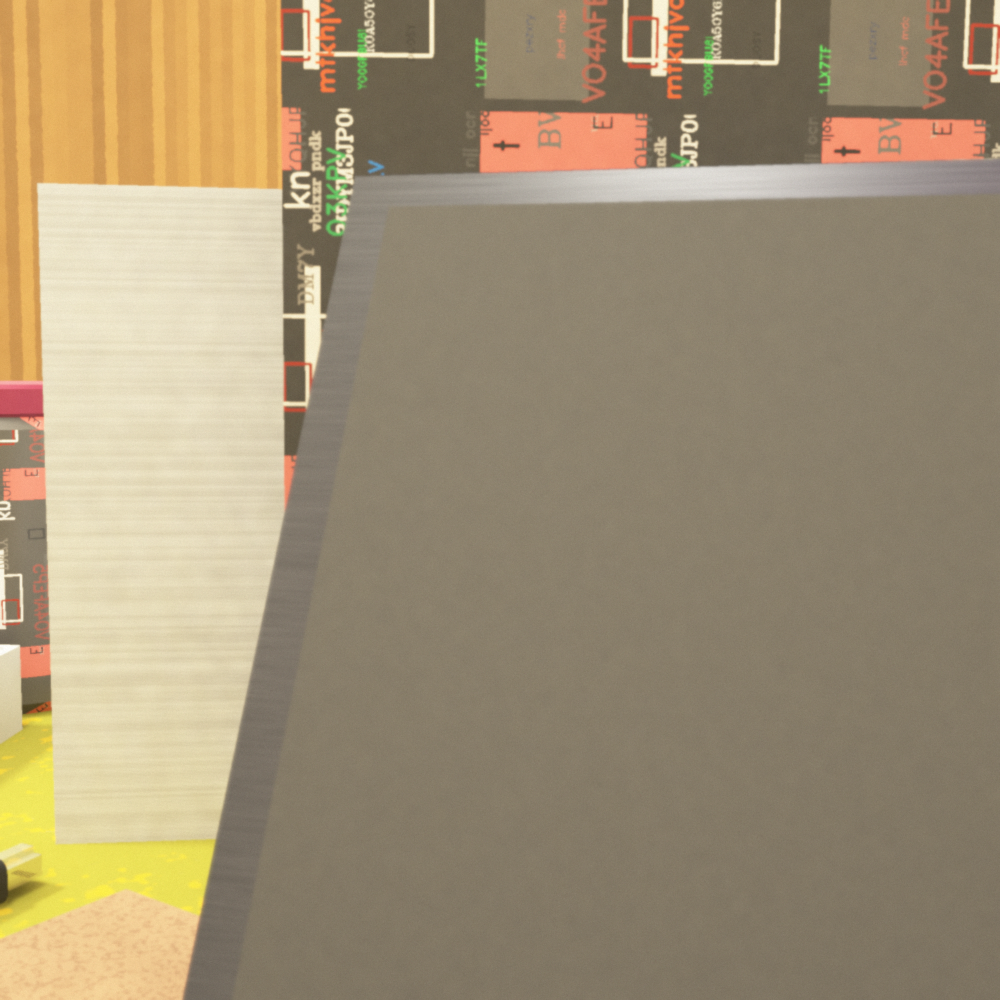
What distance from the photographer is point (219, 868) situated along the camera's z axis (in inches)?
8.84

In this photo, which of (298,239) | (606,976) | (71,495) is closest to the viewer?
(606,976)

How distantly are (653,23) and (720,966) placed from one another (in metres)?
0.257

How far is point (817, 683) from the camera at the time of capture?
0.213 m

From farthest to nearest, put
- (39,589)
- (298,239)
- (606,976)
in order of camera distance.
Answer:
1. (39,589)
2. (298,239)
3. (606,976)

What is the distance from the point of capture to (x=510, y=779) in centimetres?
21.9

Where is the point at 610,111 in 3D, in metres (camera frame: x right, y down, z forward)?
(0.030, -0.106, 0.362)

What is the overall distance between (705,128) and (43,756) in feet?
1.213

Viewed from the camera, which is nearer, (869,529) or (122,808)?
(869,529)

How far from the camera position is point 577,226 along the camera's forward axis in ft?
0.849

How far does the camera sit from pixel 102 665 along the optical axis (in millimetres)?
445

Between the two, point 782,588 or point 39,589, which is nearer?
point 782,588

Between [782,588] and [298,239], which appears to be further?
[298,239]

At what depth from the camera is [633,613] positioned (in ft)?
0.739

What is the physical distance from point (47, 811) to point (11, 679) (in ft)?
0.359

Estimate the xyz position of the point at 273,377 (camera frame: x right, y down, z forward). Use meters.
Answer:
(-0.075, -0.041, 0.441)

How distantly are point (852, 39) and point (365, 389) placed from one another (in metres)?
0.194

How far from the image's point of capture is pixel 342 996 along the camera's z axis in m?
0.211

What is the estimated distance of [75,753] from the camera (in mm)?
447

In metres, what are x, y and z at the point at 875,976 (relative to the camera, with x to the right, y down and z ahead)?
(0.055, 0.070, 0.195)

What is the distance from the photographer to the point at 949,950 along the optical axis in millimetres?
194

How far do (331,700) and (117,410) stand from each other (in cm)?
23.5

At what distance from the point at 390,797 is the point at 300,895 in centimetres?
2.2
